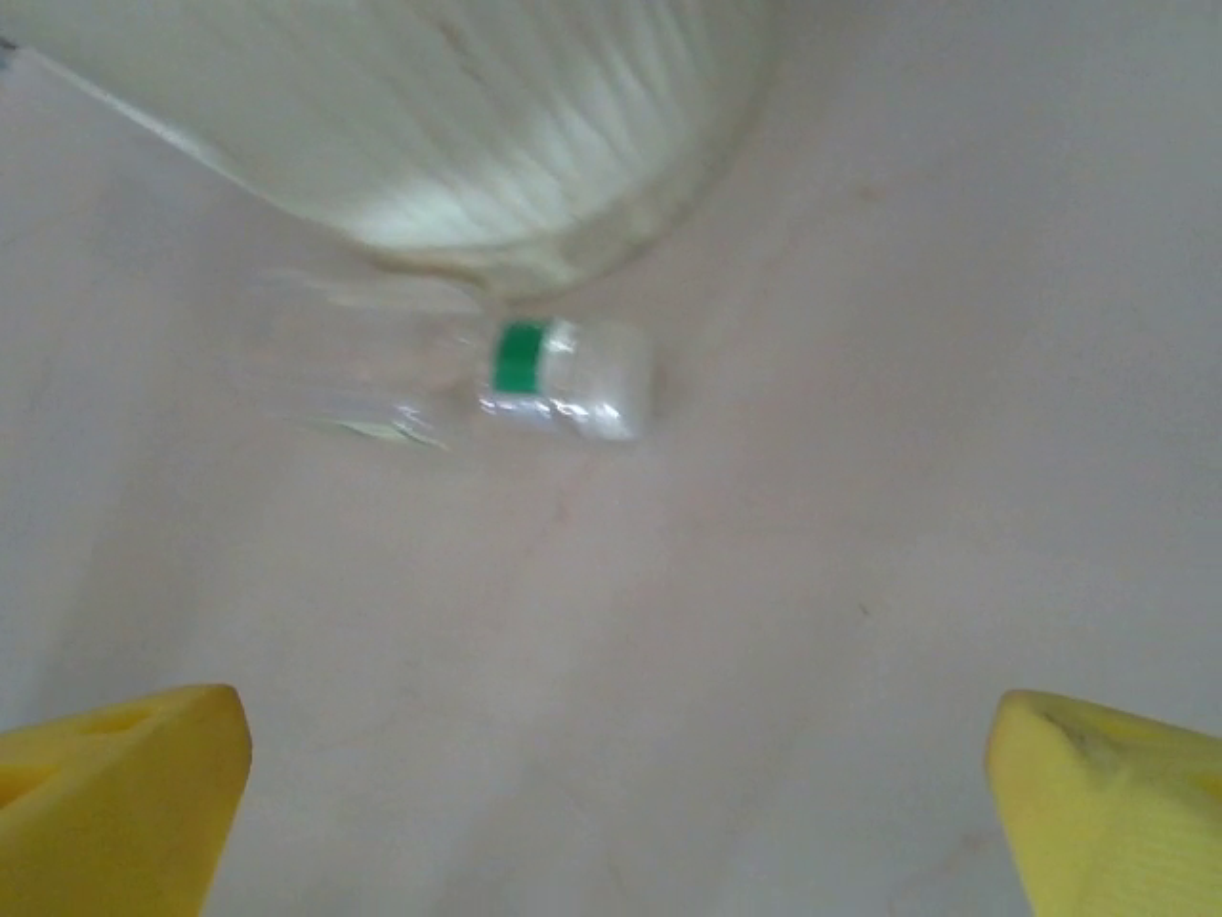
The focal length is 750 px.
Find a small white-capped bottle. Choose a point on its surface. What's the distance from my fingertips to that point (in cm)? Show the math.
Where the fingertips would meet: at (618, 726), depth ≈ 9.4 cm
Small white-capped bottle: at (388, 358), depth ≈ 27.0 cm
Ahead = object depth − fingertip depth = 27.0 − 9.4 = 17.6 cm
Right of the fingertips ≈ -8.0 cm
Down from the fingertips ≈ -7.0 cm
Total distance = √(ahead² + right² + down²) = √(17.6² + (-8.0)² + (-7.0)²) = 20.6 cm
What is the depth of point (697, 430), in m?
0.270
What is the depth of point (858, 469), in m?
0.243
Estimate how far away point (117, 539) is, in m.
0.381
